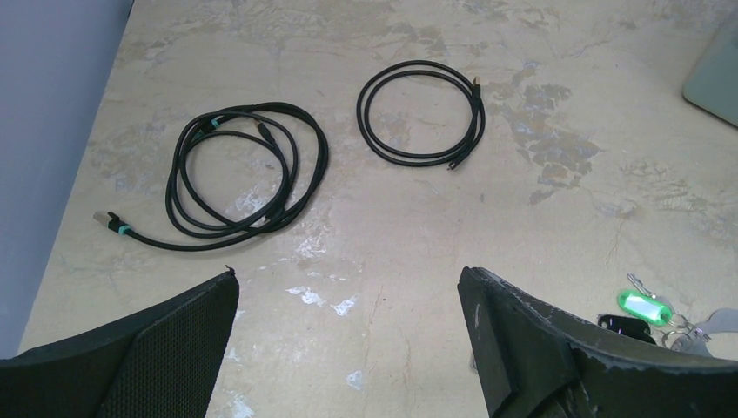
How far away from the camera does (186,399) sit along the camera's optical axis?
104 millimetres

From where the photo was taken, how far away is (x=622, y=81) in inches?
18.78

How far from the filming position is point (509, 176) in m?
0.43

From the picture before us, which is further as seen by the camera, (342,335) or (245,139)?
(245,139)

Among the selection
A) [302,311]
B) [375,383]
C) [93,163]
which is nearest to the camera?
[375,383]

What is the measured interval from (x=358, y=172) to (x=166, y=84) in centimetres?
28.6

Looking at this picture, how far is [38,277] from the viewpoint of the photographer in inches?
15.87

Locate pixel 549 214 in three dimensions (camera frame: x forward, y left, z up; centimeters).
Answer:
(41.4, -19.4, -0.3)

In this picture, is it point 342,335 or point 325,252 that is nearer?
point 342,335

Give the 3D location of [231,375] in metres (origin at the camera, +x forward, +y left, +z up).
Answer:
(0.359, 0.139, -0.158)

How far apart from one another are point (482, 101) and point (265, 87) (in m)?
0.28

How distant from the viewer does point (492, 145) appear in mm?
446

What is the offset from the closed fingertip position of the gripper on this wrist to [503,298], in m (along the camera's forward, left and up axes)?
(-0.037, -0.046, -0.001)

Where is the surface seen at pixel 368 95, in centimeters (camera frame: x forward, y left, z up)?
(47.4, 0.8, 14.8)

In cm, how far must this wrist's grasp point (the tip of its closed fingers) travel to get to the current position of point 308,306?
25.1

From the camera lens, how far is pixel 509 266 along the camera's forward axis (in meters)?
0.39

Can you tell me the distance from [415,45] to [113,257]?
447mm

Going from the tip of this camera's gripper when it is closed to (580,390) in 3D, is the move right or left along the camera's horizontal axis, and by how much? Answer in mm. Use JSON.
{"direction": "right", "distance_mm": 45}

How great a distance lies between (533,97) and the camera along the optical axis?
470 mm

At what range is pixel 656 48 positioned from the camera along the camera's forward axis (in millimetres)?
495

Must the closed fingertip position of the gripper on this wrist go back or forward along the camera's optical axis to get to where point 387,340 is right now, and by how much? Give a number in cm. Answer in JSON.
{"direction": "forward", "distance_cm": 22.1}

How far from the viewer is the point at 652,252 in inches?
15.62

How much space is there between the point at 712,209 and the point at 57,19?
2.614 feet

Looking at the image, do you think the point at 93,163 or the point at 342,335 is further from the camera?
the point at 93,163

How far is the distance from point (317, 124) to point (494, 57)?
25.3 cm

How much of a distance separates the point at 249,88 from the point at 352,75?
0.13m

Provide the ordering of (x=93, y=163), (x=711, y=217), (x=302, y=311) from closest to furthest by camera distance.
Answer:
(x=302, y=311) < (x=711, y=217) < (x=93, y=163)
